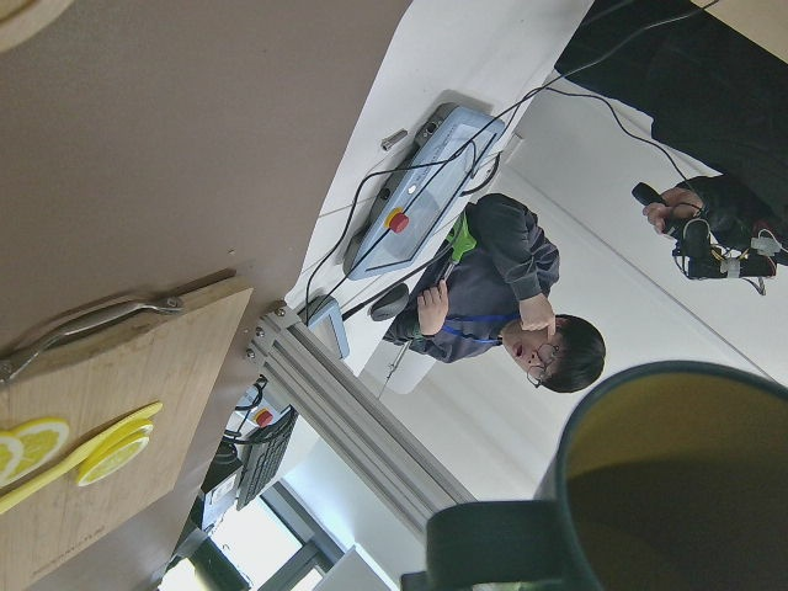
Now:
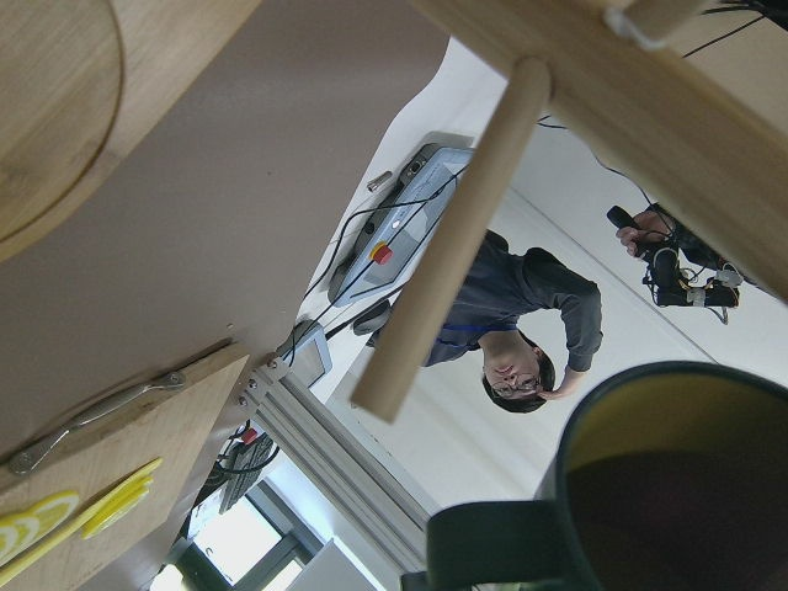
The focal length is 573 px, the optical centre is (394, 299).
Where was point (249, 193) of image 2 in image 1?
[244, 73]
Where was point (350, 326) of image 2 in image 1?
[367, 309]
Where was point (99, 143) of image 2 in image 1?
out of view
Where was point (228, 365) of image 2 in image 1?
[230, 295]
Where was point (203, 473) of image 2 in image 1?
[212, 442]
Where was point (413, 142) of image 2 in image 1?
[428, 99]
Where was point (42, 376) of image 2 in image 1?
[17, 262]
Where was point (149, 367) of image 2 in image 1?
[141, 286]
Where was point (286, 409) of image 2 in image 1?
[294, 358]
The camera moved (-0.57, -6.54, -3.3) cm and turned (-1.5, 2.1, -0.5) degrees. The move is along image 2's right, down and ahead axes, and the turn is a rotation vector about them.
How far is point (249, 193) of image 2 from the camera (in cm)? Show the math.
Same point in image 1: (244, 73)
Lens distortion: small
Corrected for the turn = (244, 73) rotated by (1.5, -2.1, 0.5) degrees = (222, 52)
Shift in y = 52 - 193 = -141 px
Pixels from centre = 52 - 299 = -247 px
Depth = (focal length * move down - pixels from centre * move ahead) / shift = (573 * (-6.54) - (-247) * (-3.3)) / (-141) = (-3747.42 - 815.1) / (-141) = -4562.52 / (-141) = 32.4 cm
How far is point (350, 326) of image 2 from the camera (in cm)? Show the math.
Same point in image 1: (367, 309)
Lens distortion: small
Corrected for the turn = (367, 309) rotated by (1.5, -2.1, 0.5) degrees = (346, 294)
Shift in y = 294 - 326 = -32 px
Pixels from centre = 294 - 299 = -5 px
Depth = (focal length * move down - pixels from centre * move ahead) / shift = (573 * (-6.54) - (-5) * (-3.3)) / (-32) = (-3747.42 - 16.5) / (-32) = -3763.92 / (-32) = 117.6 cm
